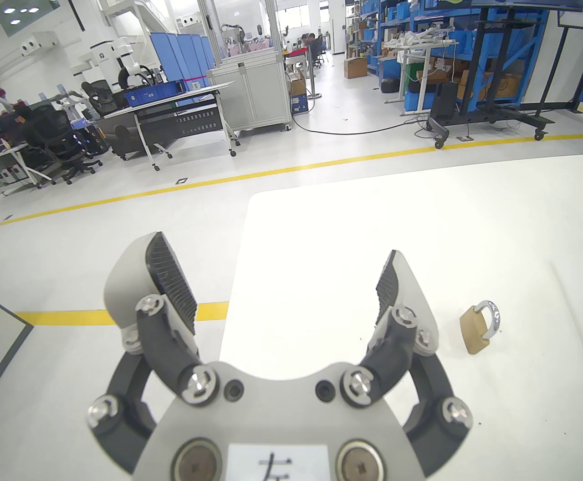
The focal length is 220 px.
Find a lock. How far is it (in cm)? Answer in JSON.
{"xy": [476, 335], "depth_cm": 22.6}
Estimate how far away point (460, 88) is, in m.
2.091
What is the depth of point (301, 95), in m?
3.355
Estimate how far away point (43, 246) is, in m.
1.962
